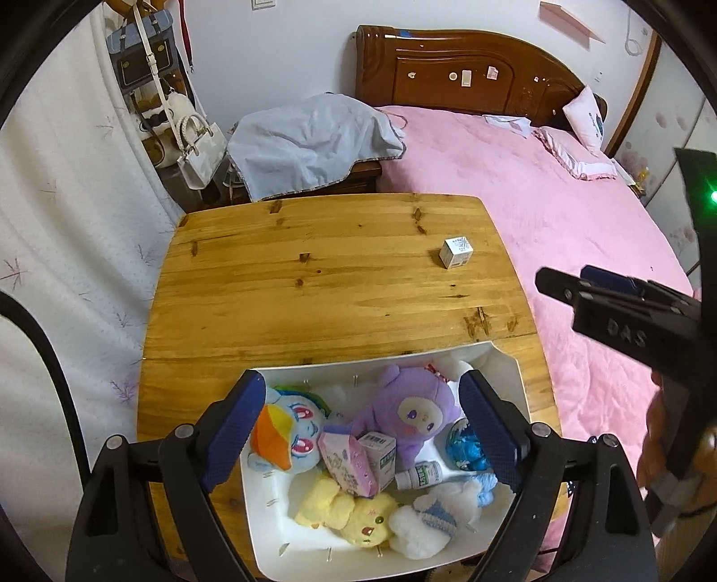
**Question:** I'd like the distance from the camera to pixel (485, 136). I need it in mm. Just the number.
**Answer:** 911

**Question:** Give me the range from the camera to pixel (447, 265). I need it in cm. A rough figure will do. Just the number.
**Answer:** 43

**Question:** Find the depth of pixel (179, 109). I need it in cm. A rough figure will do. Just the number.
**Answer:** 53

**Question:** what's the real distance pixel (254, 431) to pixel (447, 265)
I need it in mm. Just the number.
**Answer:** 367

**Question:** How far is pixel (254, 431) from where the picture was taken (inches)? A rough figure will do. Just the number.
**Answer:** 10

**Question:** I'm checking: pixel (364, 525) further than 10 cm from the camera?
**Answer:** yes

